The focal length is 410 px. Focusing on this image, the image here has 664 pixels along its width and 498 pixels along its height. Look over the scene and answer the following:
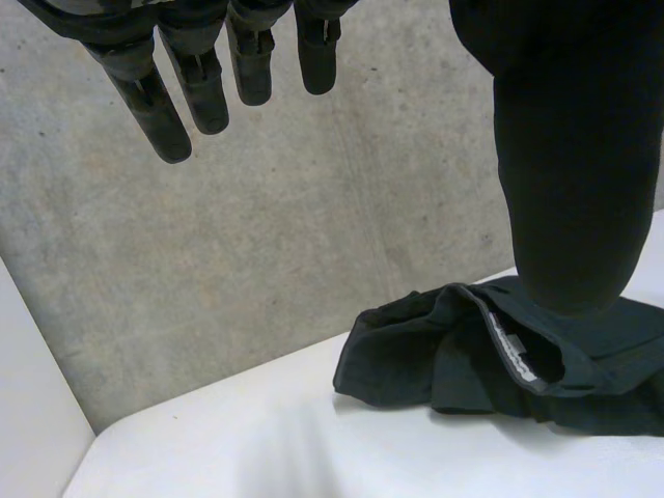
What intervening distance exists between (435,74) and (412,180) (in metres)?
0.18

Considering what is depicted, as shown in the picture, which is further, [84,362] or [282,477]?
[84,362]

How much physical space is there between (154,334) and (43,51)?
0.45 metres

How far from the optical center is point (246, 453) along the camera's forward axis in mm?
517

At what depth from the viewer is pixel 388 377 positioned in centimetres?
51.4

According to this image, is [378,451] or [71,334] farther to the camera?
[71,334]

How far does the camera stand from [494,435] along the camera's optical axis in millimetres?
434

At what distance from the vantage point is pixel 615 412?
379 millimetres

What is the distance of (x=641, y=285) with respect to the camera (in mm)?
630

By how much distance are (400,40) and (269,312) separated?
20.24 inches

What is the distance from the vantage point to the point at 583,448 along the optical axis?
0.38 meters

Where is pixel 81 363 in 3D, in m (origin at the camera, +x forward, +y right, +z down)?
(0.668, -0.416, 0.184)

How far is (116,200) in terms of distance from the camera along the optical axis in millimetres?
631

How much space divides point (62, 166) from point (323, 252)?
1.393ft

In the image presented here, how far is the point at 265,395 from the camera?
0.63 metres

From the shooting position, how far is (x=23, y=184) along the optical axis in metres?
0.60

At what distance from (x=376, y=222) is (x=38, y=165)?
0.54 metres

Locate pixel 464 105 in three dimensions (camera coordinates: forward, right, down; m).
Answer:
(0.722, 0.234, -0.262)

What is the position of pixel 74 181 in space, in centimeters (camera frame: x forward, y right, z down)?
(61.3, -39.3, -10.8)

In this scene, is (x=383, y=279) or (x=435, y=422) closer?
(x=435, y=422)

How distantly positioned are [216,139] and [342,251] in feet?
0.92
